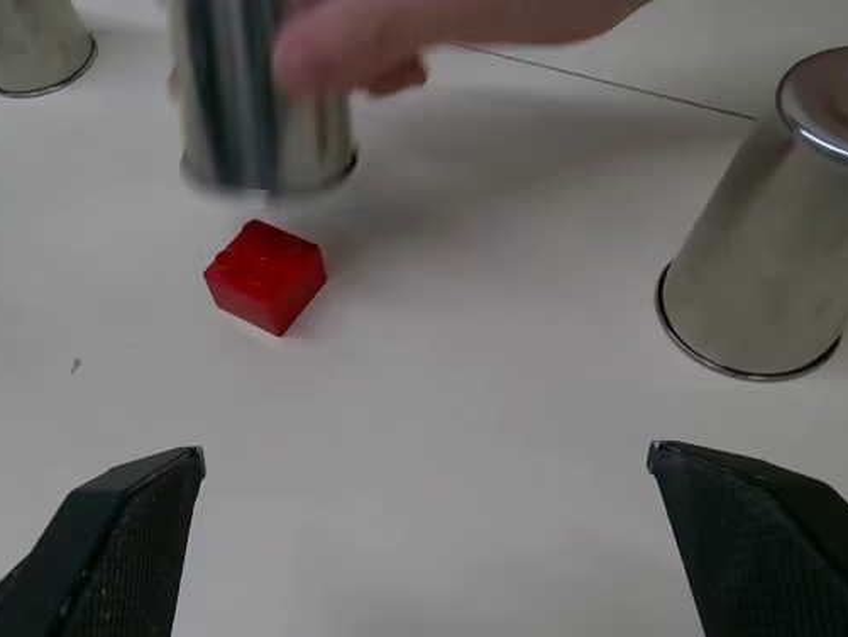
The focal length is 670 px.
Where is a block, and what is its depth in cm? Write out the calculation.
Position in the image: (269, 271)
Endpoints: (235, 314), (297, 237)
Size in the image = √((297 - 235)² + (314 - 237)²) = 99 px
True size ≈ 3.6 cm
Distance = focal length · true size / size in the image = 670 · 3.6 / 99 = 24.4 cm
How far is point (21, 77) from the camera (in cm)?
33.0
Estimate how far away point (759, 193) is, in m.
0.189
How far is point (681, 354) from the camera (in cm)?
23.5
